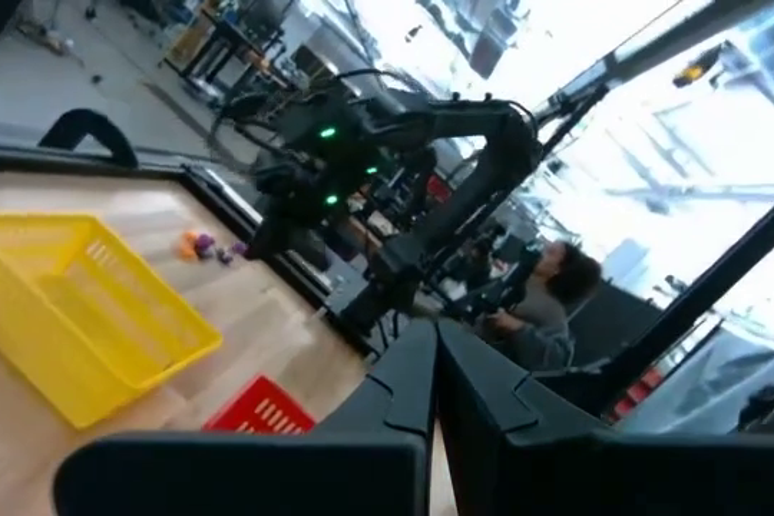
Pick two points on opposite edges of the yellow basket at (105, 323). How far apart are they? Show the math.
Real size ≈ 12.0 cm
Edges: (8, 361), (124, 243)
Size in pixels = √((124 - 8)² + (361 - 243)²) = 165 px
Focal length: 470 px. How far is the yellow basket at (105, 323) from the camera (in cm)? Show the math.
Distance = focal length × real size / size in pixels = 470 × 12.0 / 165 = 34.2 cm
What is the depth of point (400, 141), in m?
0.532
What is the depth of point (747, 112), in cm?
315.3
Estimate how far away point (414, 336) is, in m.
0.093
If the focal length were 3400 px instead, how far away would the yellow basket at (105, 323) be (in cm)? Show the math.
Distance = focal length × real size / size in pixels = 3400 × 12.0 / 165 = 247.3 cm
